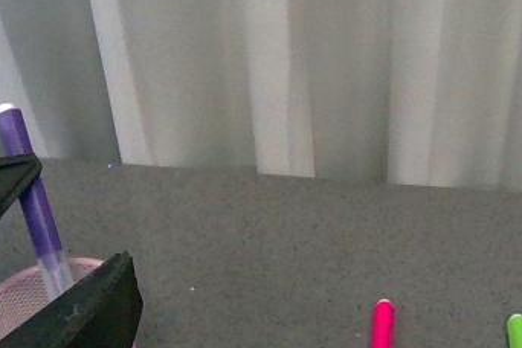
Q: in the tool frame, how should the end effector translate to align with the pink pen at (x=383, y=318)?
3.3 cm right and 27.7 cm down

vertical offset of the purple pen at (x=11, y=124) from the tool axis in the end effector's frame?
8.7 cm down

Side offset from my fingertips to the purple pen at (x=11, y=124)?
18.0 cm left

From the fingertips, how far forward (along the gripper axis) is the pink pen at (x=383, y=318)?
approx. 25.3 cm

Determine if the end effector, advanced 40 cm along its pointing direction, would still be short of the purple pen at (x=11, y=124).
no

